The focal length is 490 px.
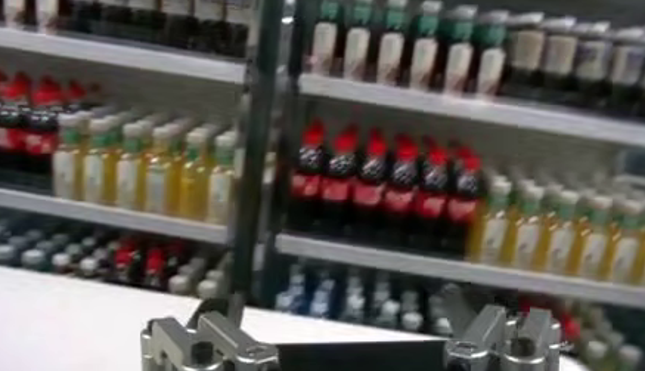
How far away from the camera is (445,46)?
1076mm

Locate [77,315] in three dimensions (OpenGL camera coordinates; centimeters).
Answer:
(-26.5, -14.1, -53.2)

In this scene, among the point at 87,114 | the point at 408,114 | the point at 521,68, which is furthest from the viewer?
the point at 408,114

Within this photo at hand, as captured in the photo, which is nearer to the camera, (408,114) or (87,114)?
(87,114)

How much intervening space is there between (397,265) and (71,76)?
1.050 m

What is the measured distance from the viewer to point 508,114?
3.382 ft

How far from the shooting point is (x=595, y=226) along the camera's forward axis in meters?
1.071

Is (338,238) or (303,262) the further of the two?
(303,262)

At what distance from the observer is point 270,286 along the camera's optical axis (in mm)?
1104

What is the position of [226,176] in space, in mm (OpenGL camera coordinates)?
(-216, 20, -1117)

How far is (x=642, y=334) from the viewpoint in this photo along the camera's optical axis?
3.785 ft

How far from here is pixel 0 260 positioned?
3.865ft

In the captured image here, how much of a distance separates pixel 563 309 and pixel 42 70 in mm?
1555

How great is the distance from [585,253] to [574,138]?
40.6 centimetres

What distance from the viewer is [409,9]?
1060 millimetres

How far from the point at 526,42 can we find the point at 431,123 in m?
0.342

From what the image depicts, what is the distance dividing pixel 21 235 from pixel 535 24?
135.1 cm

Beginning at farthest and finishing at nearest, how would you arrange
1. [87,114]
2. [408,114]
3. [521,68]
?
1. [408,114]
2. [87,114]
3. [521,68]

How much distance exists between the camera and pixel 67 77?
1400mm

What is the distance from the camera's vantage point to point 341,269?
1.311 meters

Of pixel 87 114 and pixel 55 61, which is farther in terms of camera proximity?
pixel 55 61

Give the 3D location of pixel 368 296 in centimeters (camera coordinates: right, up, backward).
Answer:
(11.5, -27.6, -121.6)

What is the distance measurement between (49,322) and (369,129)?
3.116ft
